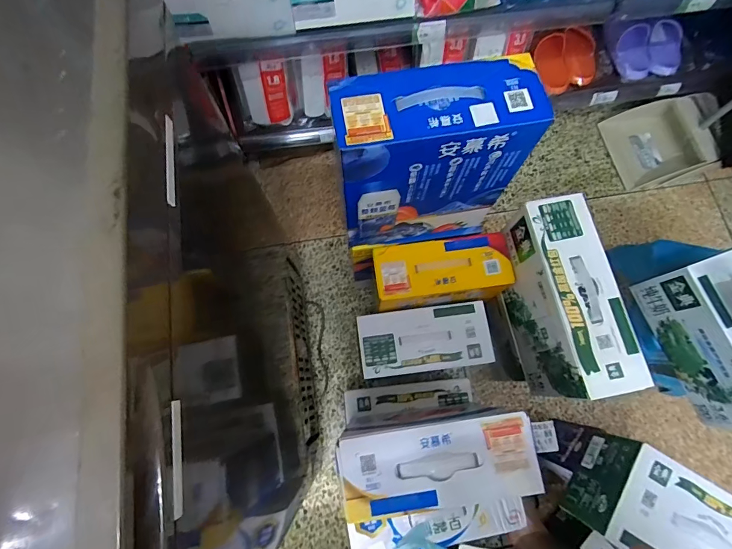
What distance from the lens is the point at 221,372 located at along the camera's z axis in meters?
0.779

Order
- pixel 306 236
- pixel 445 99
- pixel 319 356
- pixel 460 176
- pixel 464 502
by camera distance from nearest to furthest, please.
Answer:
pixel 445 99 → pixel 460 176 → pixel 464 502 → pixel 319 356 → pixel 306 236

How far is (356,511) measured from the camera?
1.681 feet

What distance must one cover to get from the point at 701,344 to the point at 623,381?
21.4 centimetres

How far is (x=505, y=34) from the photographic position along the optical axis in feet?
3.174

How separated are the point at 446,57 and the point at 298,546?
1.261 m

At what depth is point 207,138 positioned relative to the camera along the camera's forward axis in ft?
2.557

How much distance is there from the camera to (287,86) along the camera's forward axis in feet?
3.145

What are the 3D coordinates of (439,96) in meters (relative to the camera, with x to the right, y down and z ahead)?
(0.092, -0.224, 0.483)

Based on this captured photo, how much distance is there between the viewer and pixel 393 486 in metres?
0.520

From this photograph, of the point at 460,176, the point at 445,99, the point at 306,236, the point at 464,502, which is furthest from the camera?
the point at 306,236

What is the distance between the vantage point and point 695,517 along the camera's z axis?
23.76 inches

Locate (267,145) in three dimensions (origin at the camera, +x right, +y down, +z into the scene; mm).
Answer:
(-289, -377, 1130)

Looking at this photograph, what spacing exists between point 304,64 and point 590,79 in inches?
32.70

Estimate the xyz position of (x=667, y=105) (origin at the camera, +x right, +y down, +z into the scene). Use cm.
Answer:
(98.2, -55.2, 125.5)

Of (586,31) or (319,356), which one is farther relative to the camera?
(586,31)

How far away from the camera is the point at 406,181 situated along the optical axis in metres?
0.550

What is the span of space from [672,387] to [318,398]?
89.0 cm

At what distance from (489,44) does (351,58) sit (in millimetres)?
354

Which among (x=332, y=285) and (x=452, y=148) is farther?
(x=332, y=285)

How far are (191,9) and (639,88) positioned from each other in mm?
1260

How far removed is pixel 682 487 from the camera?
611mm

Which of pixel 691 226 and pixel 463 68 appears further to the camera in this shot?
pixel 691 226
